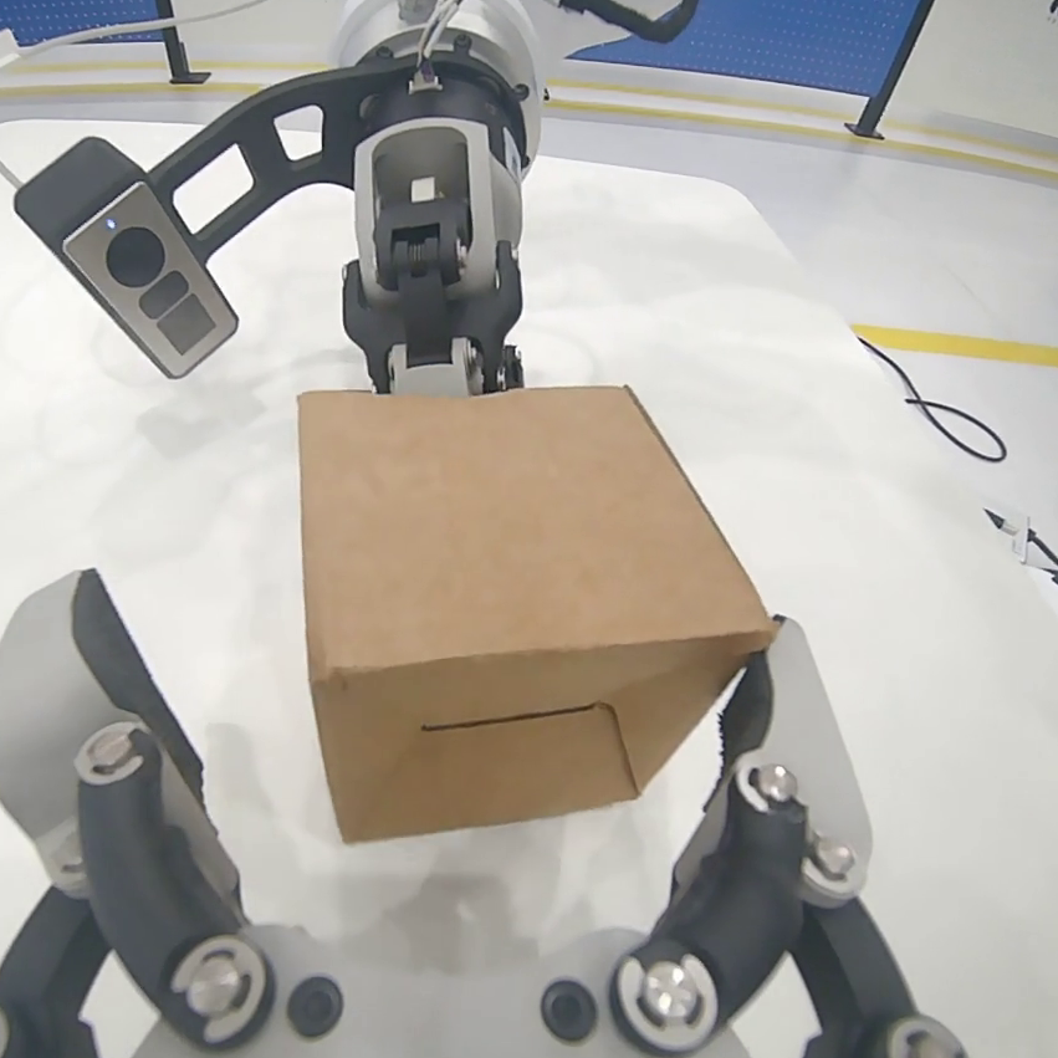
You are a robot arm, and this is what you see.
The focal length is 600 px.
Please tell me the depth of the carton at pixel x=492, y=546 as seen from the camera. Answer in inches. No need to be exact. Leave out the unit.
4

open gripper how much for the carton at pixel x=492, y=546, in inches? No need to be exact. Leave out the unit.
3

